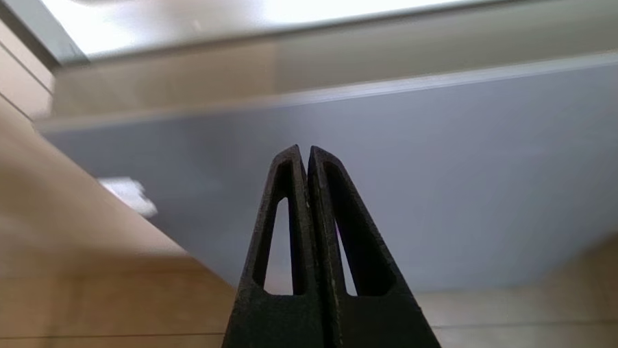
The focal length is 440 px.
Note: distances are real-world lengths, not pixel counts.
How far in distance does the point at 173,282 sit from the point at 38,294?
42.1cm

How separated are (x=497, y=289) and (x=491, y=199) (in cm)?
59.7

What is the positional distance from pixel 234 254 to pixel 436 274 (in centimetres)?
39.9

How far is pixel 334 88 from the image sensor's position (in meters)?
0.324

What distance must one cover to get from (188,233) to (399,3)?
1.278 ft

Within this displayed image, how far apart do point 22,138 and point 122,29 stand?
0.259 m

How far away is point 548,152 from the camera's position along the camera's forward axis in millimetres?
424

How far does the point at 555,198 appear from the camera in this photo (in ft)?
1.735

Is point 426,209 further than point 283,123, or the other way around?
point 426,209

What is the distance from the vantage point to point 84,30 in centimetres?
33.3

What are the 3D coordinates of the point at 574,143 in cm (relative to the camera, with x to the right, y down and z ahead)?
(23.2, -2.7, 41.1)

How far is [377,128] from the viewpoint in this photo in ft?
1.208

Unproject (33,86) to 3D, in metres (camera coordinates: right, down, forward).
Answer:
(-0.273, -0.086, 0.414)

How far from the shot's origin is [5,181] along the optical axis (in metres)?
0.588

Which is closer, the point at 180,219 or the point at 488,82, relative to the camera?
the point at 488,82

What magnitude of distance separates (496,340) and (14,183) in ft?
3.197

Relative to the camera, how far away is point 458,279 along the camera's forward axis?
35.45 inches

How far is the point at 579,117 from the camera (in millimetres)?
374

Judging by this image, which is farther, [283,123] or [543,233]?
[543,233]

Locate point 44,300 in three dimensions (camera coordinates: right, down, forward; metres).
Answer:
(-0.749, 0.356, 1.180)

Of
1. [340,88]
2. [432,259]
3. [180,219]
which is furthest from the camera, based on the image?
[432,259]

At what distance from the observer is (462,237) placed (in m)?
0.653

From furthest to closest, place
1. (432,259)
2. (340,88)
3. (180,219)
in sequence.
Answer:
(432,259) → (180,219) → (340,88)
